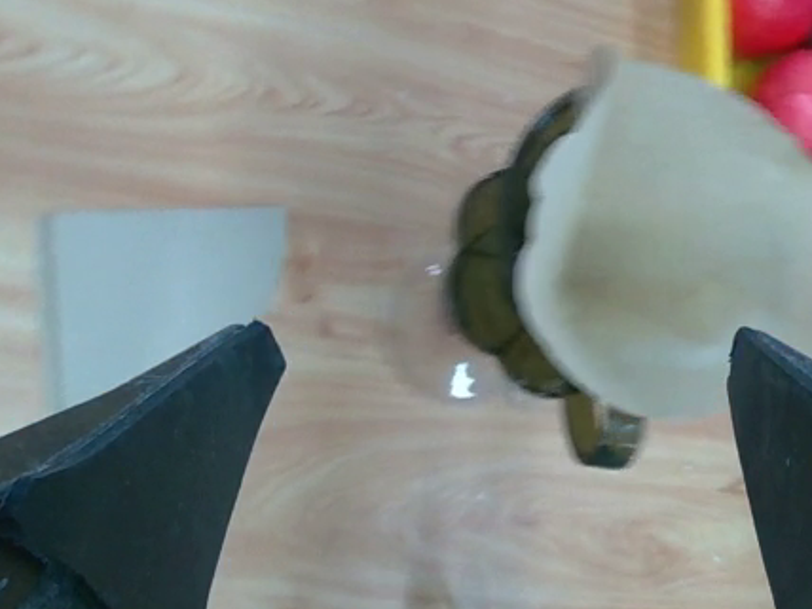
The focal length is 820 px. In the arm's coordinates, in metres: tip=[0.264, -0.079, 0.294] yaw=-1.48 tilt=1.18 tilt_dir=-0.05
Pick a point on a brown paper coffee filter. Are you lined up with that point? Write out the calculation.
Brown paper coffee filter: at (689, 230)
Spot straight below the gripper: (305, 423)
Offset right in the image: about 0.087 m
Offset up in the image: about 0.049 m
Image right, in the arm's axes = (cos(yaw), sin(yaw)) = (cos(-1.48), sin(-1.48)) = (0.091, -0.996)
Image up, in the arm's axes = (-sin(yaw), cos(yaw)) = (0.996, 0.091)
Move = offset right * image right + offset up * image up = 0.087 * (0.091, -0.996) + 0.049 * (0.996, 0.091) = (0.057, -0.082) m
Goal = tip + move = (0.264, -0.079) + (0.057, -0.082) = (0.321, -0.161) m
Length of the move = sqrt(0.057^2 + (-0.082)^2) = 0.100 m
Lined up (within 0.02 m)? 0.100 >= 0.02, so no
